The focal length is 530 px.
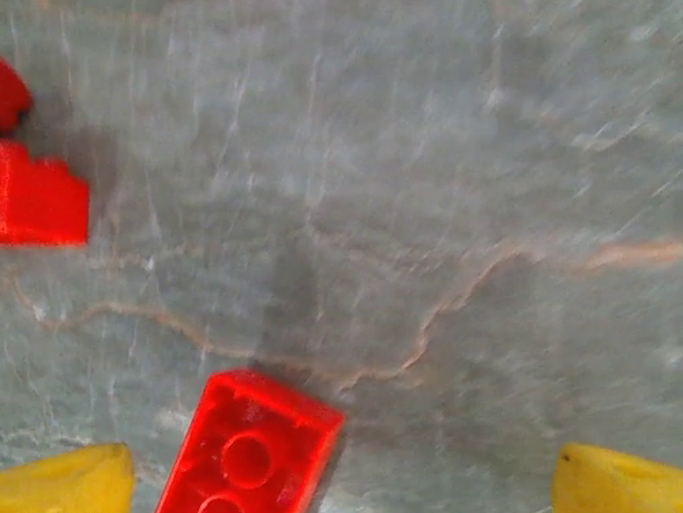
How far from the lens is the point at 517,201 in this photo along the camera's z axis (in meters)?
0.139

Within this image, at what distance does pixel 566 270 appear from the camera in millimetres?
135

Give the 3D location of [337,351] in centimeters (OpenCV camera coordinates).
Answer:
(-0.1, 2.6, 14.4)

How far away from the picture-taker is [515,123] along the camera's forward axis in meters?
0.141

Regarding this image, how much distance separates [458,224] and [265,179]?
5.6cm

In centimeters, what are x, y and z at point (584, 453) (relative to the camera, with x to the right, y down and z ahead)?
(3.9, 3.2, 8.4)

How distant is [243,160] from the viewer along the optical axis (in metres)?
0.155

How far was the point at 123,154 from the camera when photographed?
163 millimetres

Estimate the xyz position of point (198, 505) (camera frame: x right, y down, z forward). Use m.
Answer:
(-0.035, 0.062, 0.130)

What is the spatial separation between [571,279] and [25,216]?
5.60 inches

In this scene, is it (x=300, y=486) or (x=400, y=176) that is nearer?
(x=300, y=486)

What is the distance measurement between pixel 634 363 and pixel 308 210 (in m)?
0.092

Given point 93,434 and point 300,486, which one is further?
point 93,434

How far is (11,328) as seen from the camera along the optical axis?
164 mm

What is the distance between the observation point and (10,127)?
16.7 centimetres

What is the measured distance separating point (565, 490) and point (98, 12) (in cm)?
18.3

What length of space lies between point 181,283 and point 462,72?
0.098 metres

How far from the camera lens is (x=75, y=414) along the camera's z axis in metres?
0.157

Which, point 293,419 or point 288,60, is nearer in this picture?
point 293,419

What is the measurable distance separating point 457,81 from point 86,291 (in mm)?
124

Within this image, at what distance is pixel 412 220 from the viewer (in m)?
0.144
